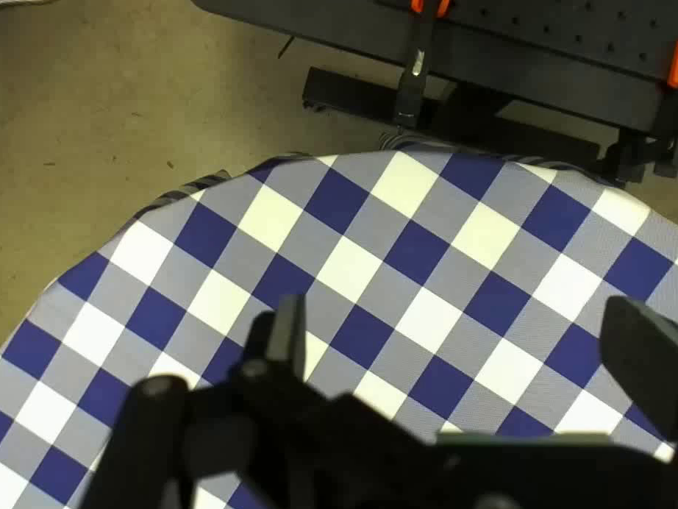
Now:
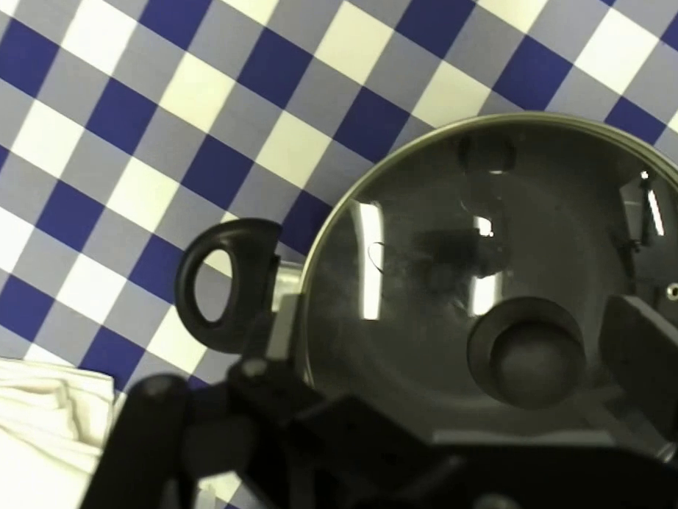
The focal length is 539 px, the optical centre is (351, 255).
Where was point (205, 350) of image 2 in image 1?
out of view
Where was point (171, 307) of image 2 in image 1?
out of view
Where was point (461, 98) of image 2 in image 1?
hidden
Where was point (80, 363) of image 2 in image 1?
out of view
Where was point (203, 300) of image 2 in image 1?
out of view
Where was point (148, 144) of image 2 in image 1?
hidden
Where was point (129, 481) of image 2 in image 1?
on the gripper
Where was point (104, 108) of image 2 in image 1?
hidden
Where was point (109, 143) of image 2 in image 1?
hidden
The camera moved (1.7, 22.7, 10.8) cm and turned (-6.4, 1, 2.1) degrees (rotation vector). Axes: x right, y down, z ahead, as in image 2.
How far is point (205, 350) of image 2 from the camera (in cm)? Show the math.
Match in image 1: out of view, so can't triangulate
Depth ≈ 43.2 cm
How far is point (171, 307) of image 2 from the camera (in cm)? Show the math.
Match in image 1: out of view, so can't triangulate
Depth ≈ 42.6 cm
